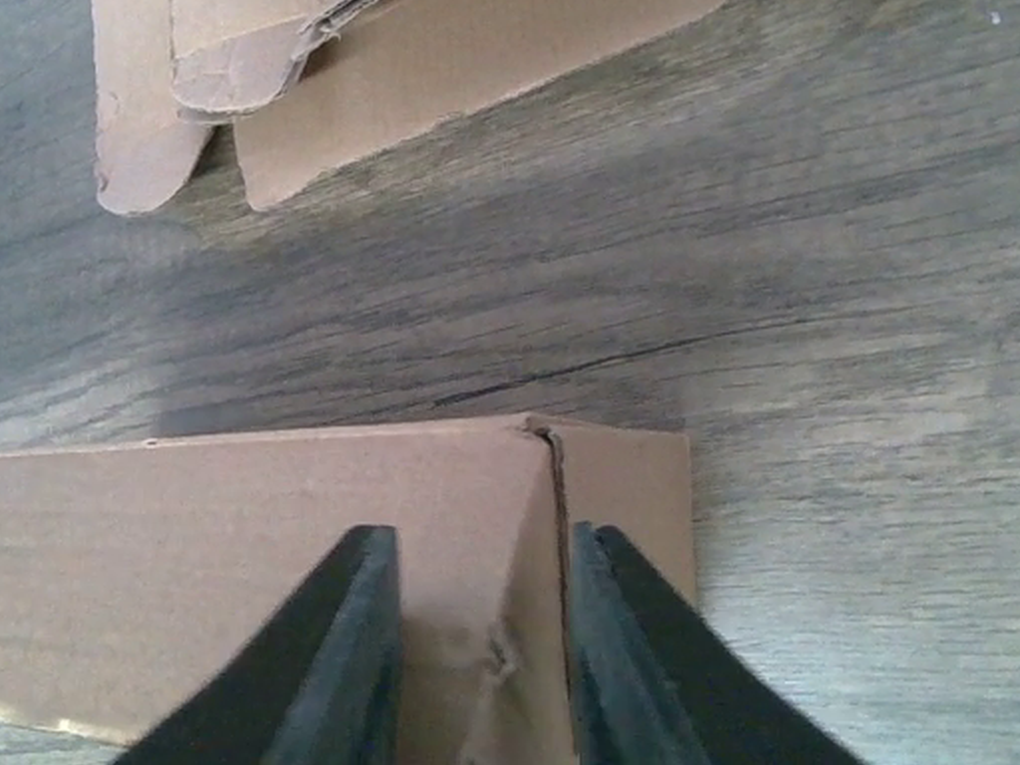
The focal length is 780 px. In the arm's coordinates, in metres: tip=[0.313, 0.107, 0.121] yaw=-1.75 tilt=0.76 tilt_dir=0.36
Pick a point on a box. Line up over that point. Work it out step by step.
Box: pixel (134, 550)
Spot straight below the gripper: (494, 567)
Offset right in the image ≈ -0.066 m
Offset up in the image ≈ -0.002 m
Image right, in the arm's axes = (cos(yaw), sin(yaw)) = (cos(-1.75), sin(-1.75)) = (-0.178, -0.984)
Image up, in the arm's axes = (-sin(yaw), cos(yaw)) = (0.984, -0.178)
Move = offset right × image right + offset up × image up = -0.066 × (-0.178, -0.984) + (-0.002) × (0.984, -0.178) = (0.010, 0.065) m
Target = tip + move = (0.313, 0.107) + (0.010, 0.065) = (0.323, 0.172) m
Distance to move = √(0.010² + 0.065²) = 0.066 m
Lined up already (within 0.02 m)? 0.066 ≥ 0.02, so no
